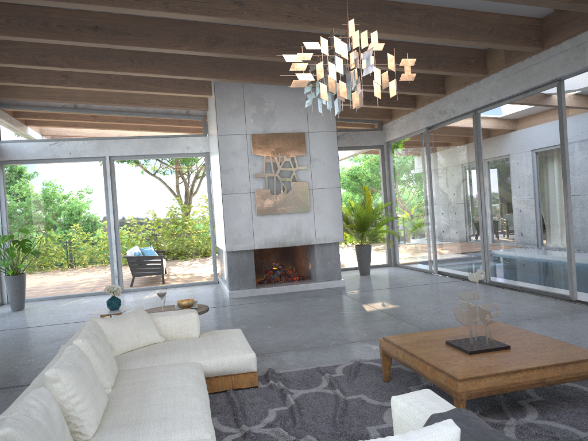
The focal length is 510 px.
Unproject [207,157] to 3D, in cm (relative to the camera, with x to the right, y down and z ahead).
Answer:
(-177, -129, 1036)

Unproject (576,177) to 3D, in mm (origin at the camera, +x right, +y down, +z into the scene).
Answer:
(6382, -965, 11491)

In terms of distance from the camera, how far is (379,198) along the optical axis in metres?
11.2

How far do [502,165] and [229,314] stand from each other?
4500mm

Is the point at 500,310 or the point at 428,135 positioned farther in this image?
the point at 428,135

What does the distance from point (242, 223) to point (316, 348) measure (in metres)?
3.83

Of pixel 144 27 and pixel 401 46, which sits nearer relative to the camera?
pixel 144 27

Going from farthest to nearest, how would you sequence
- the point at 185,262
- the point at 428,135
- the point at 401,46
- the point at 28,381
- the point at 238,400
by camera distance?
1. the point at 185,262
2. the point at 428,135
3. the point at 401,46
4. the point at 28,381
5. the point at 238,400

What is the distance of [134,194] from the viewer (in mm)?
10080

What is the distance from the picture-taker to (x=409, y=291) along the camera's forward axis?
7.79 meters

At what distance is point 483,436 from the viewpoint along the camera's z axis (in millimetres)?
1712

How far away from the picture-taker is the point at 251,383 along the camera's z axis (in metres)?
3.89

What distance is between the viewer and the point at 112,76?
840 cm

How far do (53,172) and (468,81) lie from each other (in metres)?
7.64

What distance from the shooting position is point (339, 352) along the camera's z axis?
15.6 feet

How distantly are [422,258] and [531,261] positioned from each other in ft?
10.1

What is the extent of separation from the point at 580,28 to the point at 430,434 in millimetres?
5780

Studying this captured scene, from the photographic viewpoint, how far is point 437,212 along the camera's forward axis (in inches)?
372

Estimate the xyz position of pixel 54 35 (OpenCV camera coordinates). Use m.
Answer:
(-2.88, -2.22, 6.11)

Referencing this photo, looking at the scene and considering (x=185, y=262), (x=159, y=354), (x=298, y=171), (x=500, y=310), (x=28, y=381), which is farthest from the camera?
(x=185, y=262)

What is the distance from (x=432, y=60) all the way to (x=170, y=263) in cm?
621

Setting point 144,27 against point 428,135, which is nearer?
point 144,27

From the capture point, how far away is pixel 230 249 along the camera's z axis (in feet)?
27.5
